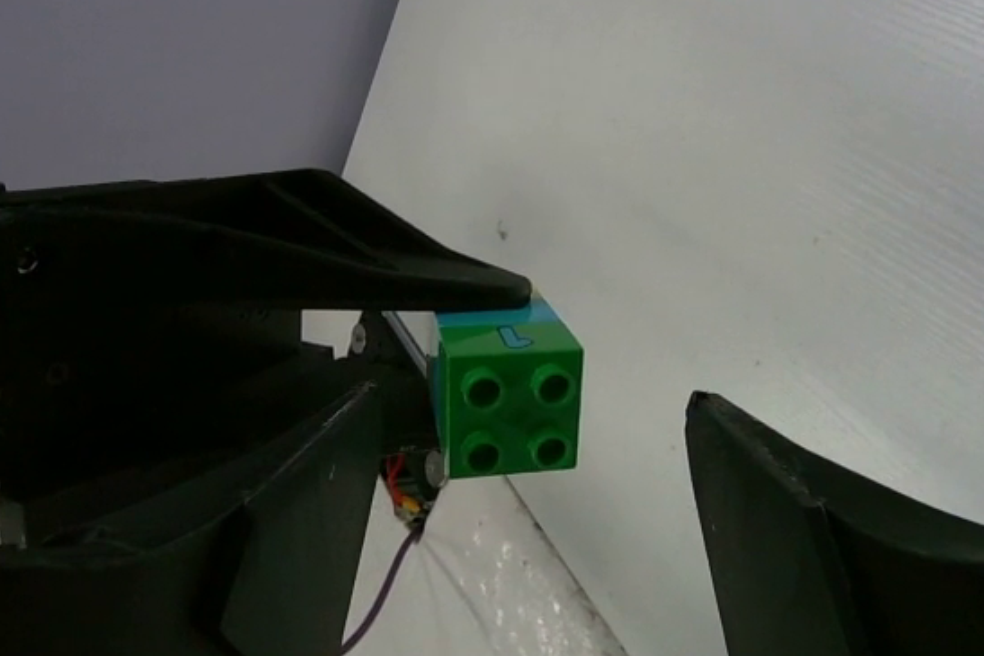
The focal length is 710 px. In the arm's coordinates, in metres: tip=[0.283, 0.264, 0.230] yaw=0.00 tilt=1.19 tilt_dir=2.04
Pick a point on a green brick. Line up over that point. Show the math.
Green brick: at (509, 398)
Where the gripper would land: (575, 402)
Error right in the picture ≈ -0.010 m
Error up in the picture ≈ 0.001 m
Picture right, in the arm's axes = (cos(yaw), sin(yaw)) = (cos(0.00), sin(0.00)) = (1.000, 0.000)
Picture up, in the arm's axes = (-sin(yaw), cos(yaw)) = (0.000, 1.000)
Move = error right × picture right + error up × picture up = -0.010 × (1.000, 0.000) + 0.001 × (0.000, 1.000) = (-0.010, 0.001) m
New position = tip + move = (0.283, 0.264) + (-0.010, 0.001) = (0.273, 0.265) m
Distance to move = √((-0.010)² + 0.001²) = 0.010 m
Lined up before the move (within 0.02 m)? 0.010 < 0.02, so yes
